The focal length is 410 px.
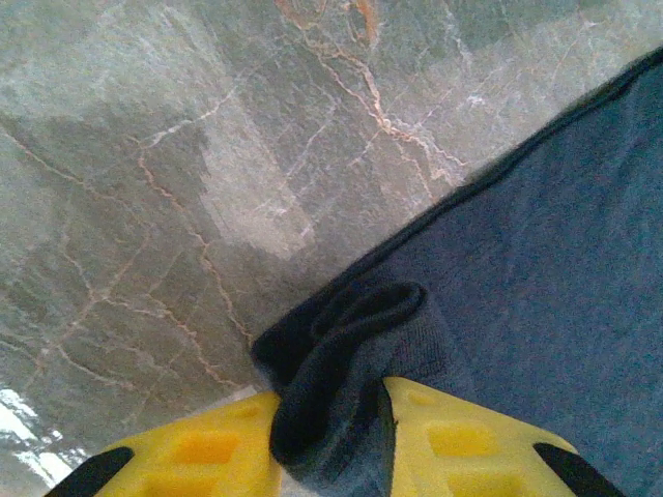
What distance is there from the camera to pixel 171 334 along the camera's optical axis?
94mm

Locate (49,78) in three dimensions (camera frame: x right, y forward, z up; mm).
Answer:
(-52, 75, 32)

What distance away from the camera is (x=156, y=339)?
0.093 m

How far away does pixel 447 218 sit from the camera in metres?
0.120

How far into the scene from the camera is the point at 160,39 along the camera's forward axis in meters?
0.082

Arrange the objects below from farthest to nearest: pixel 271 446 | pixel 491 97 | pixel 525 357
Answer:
1. pixel 525 357
2. pixel 491 97
3. pixel 271 446

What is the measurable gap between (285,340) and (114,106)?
6.5 cm

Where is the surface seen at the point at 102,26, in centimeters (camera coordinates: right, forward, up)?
(-4.3, 7.7, 4.3)

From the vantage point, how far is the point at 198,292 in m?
0.095

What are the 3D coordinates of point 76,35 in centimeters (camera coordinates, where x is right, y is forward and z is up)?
(-4.7, 7.6, 4.0)

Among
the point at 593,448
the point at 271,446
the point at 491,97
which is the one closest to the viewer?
the point at 271,446

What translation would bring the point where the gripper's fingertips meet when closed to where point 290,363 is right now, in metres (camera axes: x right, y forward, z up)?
(-0.011, 0.012, 0.005)

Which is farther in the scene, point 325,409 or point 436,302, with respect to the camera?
point 436,302

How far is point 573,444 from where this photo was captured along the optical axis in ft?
0.563

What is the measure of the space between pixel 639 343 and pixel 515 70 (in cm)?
14.0

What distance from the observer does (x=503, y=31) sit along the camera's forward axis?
0.118 meters

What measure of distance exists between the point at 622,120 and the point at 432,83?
8.4cm

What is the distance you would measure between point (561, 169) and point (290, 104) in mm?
97

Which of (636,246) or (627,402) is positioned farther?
(627,402)

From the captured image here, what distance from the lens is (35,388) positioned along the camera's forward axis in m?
0.084

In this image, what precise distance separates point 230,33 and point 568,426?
188 mm

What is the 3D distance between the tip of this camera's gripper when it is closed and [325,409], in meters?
0.006

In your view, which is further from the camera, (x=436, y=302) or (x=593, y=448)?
(x=593, y=448)

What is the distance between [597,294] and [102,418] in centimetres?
17.3

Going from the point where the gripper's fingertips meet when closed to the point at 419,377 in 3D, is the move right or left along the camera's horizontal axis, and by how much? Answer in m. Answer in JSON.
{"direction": "right", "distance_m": 0.022}

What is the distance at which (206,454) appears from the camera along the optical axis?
0.072 meters

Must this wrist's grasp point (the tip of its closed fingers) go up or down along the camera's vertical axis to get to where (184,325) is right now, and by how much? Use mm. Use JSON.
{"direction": "up", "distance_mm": 17}
